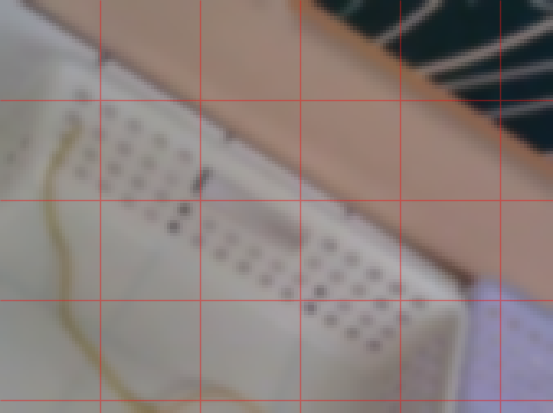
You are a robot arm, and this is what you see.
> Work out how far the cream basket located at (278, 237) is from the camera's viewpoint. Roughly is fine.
It's 403 mm away.
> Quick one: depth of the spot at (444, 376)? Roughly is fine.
Looks like 364 mm.
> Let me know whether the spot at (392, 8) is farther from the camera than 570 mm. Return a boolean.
false
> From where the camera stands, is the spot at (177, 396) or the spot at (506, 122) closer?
It looks like the spot at (177, 396) is nearer.
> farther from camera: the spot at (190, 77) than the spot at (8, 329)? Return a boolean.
true
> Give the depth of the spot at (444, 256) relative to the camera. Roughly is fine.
About 542 mm from the camera.
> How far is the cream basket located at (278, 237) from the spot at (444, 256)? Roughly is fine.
That's roughly 184 mm.
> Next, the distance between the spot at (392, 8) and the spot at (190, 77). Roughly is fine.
Roughly 143 mm.
